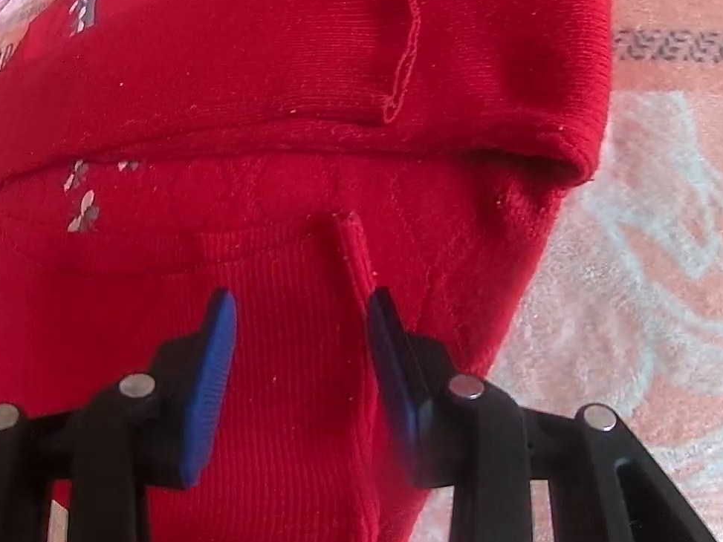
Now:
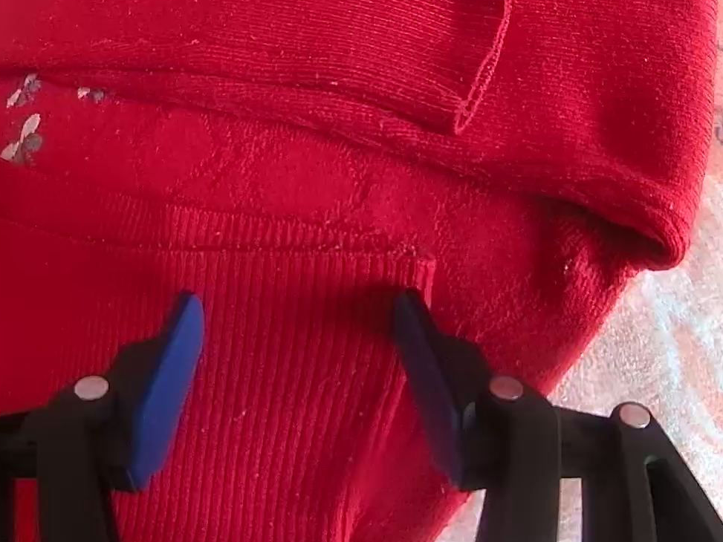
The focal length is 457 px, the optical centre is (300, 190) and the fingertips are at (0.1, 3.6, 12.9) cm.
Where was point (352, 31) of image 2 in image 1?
[302, 67]
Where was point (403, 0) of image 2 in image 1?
[336, 30]
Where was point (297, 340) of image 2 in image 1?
[305, 312]
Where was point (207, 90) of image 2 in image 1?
[210, 140]
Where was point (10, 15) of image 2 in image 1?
[48, 116]
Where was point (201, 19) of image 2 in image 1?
[194, 87]
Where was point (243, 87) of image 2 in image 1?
[234, 132]
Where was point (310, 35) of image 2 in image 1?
[273, 78]
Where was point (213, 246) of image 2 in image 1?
[235, 257]
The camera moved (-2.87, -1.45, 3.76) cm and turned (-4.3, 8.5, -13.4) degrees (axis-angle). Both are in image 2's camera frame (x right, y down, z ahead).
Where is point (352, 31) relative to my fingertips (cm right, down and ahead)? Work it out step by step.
In image 1: (302, 67)
Lens distortion: small
Without the rotation = (302, 67) rotated by (4.3, -8.5, 13.4) degrees = (267, 25)
Parallax in x = 267 - 352 = -85 px
Pixels from centre = 267 - 300 = -33 px
Depth = (focal length · move right - pixels from centre · move ahead) / parallax = (457 · (-2.87) - (-33) · 3.76) / (-85) = (-1311.59 - (-124.08)) / (-85) = -1187.51 / (-85) = 14.0 cm
Right of the camera ≈ 1.7 cm
Down from the camera ≈ -5.1 cm
Offset = (right, down, depth) - fingertips = (1.7, -5.1, 14.0) - (0.1, 3.6, 12.9) = (1.6, -8.7, 1.1) cm
Is that point where the fingertips would close? no
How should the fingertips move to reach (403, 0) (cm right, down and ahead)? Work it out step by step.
In image 1: (336, 30)
Lens distortion: large, but it has little effect on this depth
Without the rotation = (336, 30) rotated by (4.3, -8.5, 13.4) degrees = (310, -3)
Parallax in x = 310 - 403 = -93 px
Pixels from centre = 310 - 300 = 10 px
Depth = (focal length · move right - pixels from centre · move ahead) / parallax = (457 · (-2.87) - 10 · 3.76) / (-93) = (-1311.59 - 37.6) / (-93) = -1349.19 / (-93) = 14.5 cm
Right of the camera ≈ 3.6 cm
Down from the camera ≈ -6.6 cm
Offset = (right, down, depth) - fingertips = (3.6, -6.6, 14.5) - (0.1, 3.6, 12.9) = (3.5, -10.2, 1.6) cm
Is that point where the fingertips would close? no
